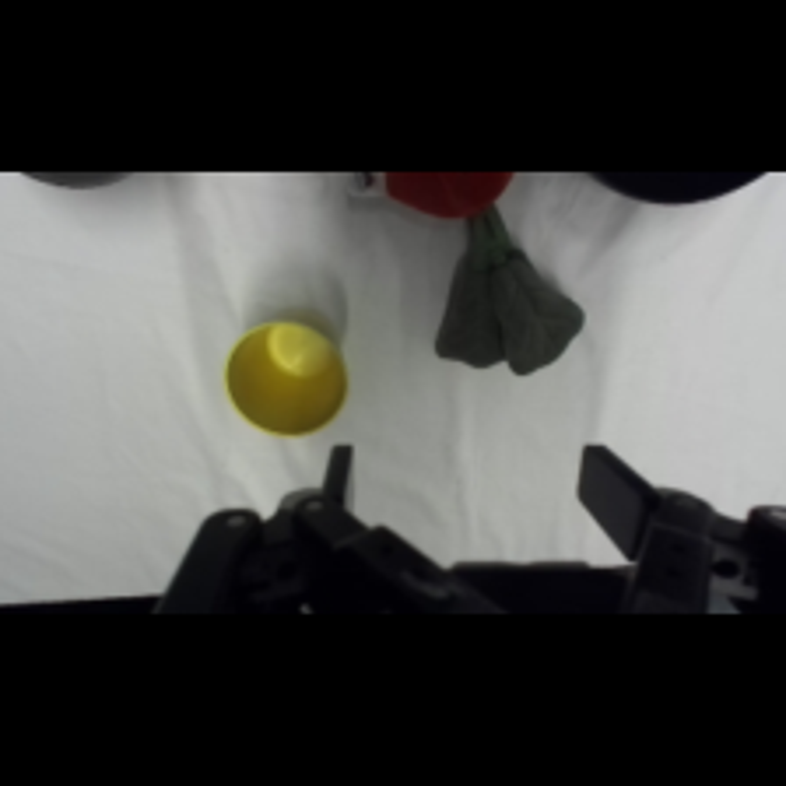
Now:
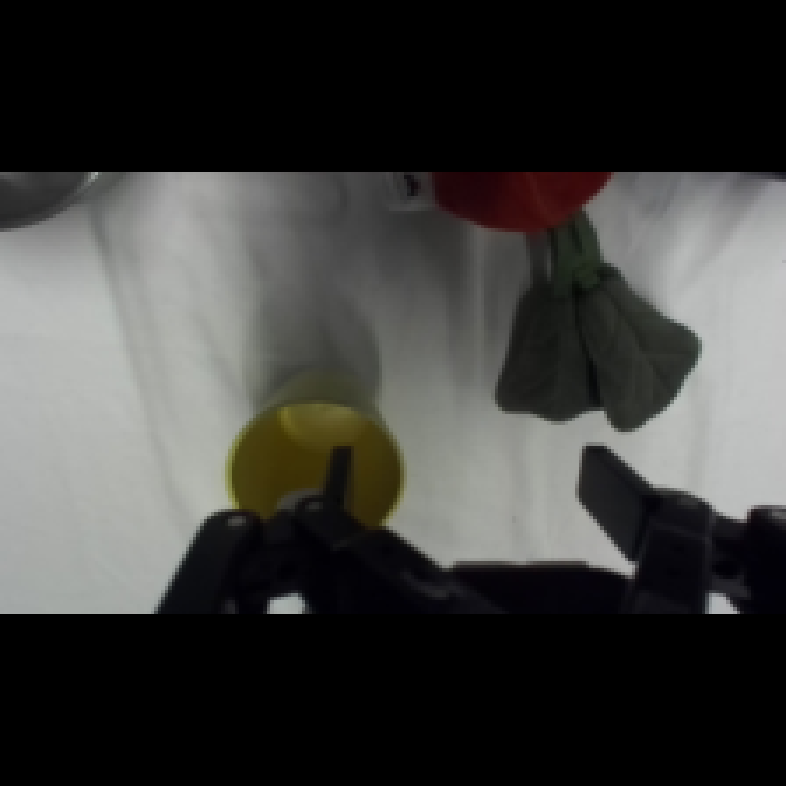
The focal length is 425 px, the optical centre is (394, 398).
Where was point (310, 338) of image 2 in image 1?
[295, 288]
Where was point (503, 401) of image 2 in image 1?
[440, 350]
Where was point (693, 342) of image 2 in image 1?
[577, 312]
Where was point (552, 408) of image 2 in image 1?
[475, 358]
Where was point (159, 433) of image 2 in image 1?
[177, 352]
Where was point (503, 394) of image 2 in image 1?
[440, 344]
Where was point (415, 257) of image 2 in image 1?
[377, 233]
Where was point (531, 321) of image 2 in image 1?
[460, 288]
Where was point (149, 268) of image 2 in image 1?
[178, 225]
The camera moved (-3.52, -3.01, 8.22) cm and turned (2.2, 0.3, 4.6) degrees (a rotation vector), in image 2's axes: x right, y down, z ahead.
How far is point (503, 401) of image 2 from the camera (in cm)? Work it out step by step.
Same point in image 1: (440, 350)
Lens distortion: small
With the camera's turn undone = (440, 350) rotated by (-2.2, -0.3, -4.6) degrees = (434, 363)
Shift in x = 434 - 503 = -69 px
Pixels from centre = 434 - 394 = 40 px
Depth = (focal length * move right - pixels from centre * move ahead) / shift = (425 * (-3.52) - 40 * 8.22) / (-69) = (-1496 - 328.8) / (-69) = -1824.8 / (-69) = 26.4 cm
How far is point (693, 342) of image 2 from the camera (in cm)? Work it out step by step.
Same point in image 1: (577, 312)
Lens distortion: small
With the camera's turn undone = (577, 312) rotated by (-2.2, -0.3, -4.6) degrees = (566, 315)
Shift in x = 566 - 693 = -127 px
Pixels from centre = 566 - 394 = 172 px
Depth = (focal length * move right - pixels from centre * move ahead) / shift = (425 * (-3.52) - 172 * 8.22) / (-127) = (-1496 - 1413.84) / (-127) = -2909.84 / (-127) = 22.9 cm
